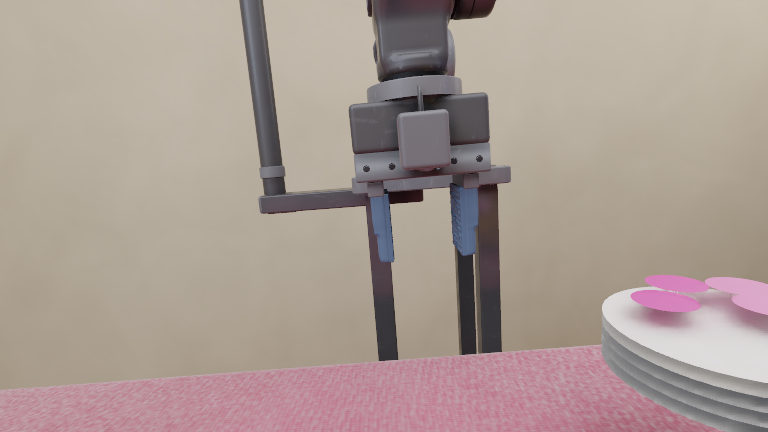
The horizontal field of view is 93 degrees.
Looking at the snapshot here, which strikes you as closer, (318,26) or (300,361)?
(318,26)

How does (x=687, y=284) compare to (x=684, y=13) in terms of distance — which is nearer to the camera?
(x=687, y=284)

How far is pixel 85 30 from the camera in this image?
3.554ft

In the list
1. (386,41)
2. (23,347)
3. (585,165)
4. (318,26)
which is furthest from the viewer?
(23,347)

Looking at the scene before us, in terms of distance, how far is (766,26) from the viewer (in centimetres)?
110.1

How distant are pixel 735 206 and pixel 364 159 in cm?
149.8

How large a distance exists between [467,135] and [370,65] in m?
0.955

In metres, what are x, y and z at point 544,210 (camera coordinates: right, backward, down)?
(0.525, -1.186, -0.018)

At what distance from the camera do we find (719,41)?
3.631 feet

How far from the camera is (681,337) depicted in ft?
0.544

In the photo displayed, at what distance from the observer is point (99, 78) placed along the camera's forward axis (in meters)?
1.106

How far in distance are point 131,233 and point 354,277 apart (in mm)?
741

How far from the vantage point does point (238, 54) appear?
109.9 centimetres

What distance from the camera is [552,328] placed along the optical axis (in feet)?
4.110

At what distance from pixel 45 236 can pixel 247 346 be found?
2.438ft

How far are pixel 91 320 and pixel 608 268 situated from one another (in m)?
1.757

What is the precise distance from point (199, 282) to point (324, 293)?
418 mm

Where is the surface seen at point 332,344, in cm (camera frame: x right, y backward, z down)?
(-17.8, -125.4, 44.4)

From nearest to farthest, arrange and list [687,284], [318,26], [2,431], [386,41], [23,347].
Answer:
[687,284] → [386,41] → [2,431] → [318,26] → [23,347]

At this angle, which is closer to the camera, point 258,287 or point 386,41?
point 386,41

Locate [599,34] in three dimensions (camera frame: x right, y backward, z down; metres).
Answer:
(0.654, -1.100, -0.551)

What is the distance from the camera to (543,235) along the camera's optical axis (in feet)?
3.934

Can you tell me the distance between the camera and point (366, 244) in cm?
119.8
